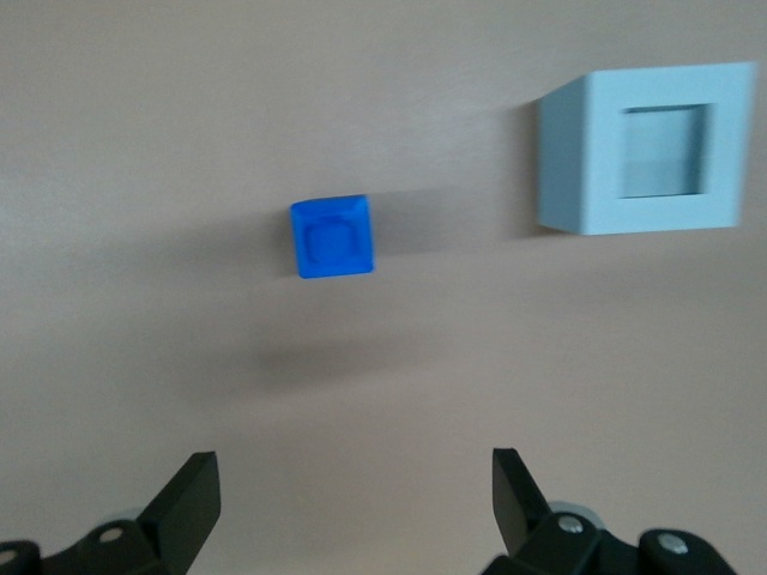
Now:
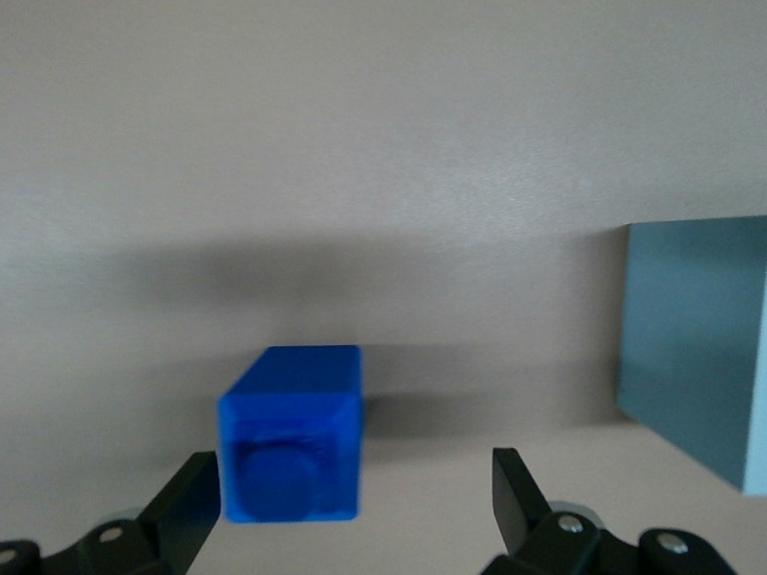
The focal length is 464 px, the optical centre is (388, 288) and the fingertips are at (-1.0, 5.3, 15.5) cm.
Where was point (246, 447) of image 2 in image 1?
[308, 227]
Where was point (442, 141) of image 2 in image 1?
[411, 51]
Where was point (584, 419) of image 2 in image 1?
[517, 235]
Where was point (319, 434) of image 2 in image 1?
[349, 218]
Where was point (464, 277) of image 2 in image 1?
[431, 143]
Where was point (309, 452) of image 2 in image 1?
[345, 223]
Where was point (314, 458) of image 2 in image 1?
[348, 226]
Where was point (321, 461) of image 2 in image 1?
[353, 230]
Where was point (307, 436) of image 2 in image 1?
[343, 218]
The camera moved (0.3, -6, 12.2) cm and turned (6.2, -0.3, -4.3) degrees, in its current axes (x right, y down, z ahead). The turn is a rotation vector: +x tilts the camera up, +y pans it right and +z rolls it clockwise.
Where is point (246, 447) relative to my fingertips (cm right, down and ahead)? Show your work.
In image 1: (308, 227)
Lens distortion: small
Without the rotation = (308, 227) rotated by (-6.2, 0.3, 4.3) degrees = (314, 272)
Parallax in y = 272 - 447 = -175 px
Pixels from centre = 272 - 288 = -16 px
Depth = (focal length · move down - pixels from centre · move ahead) / parallax = (464 · (-6) - (-16) · 12.2) / (-175) = (-2784 - (-195.2)) / (-175) = -2588.8 / (-175) = 14.8 cm
Right of the camera = (x - centre x) · depth / focal length = (246 - 388) · 14.8 / 464 = -4.5 cm
Down from the camera = (y - centre y) · depth / focal length = (447 - 288) · 14.8 / 464 = 5.1 cm
From the fingertips = (right, down, depth) - fingertips = (-4.5, 5.1, 14.8) - (-1.0, 5.3, 15.5) = (-3.5, -0.2, -0.7) cm
Between the fingers? maybe
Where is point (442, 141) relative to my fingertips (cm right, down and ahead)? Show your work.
In image 1: (411, 51)
Lens distortion: small, but there's too little parallax to triangulate reliably
Depth ≈ 21.2 cm
Right of the camera = (x - centre x) · depth / focal length = (442 - 388) · 21.2 / 464 = 2.5 cm
Down from the camera = (y - centre y) · depth / focal length = (141 - 288) · 21.2 / 464 = -6.7 cm
From the fingertips = (right, down, depth) - fingertips = (2.5, -6.7, 21.2) - (-1.0, 5.3, 15.5) = (3.5, -12.0, 5.7) cm
Between the fingers? no
